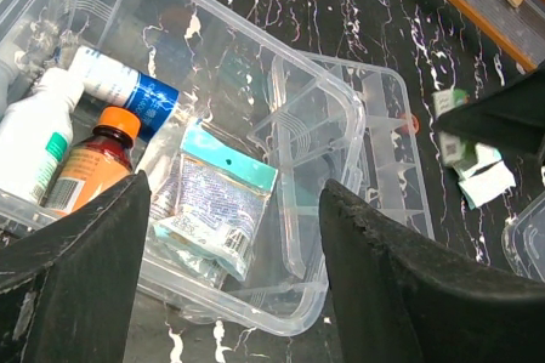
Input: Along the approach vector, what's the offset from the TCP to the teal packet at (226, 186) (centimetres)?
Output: 10.5 centimetres
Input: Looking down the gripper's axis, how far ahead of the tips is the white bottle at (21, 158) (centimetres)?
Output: 8.6 centimetres
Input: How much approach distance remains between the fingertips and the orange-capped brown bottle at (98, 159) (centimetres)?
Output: 9.9 centimetres
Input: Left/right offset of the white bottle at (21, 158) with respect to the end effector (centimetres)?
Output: left 12.9 centimetres
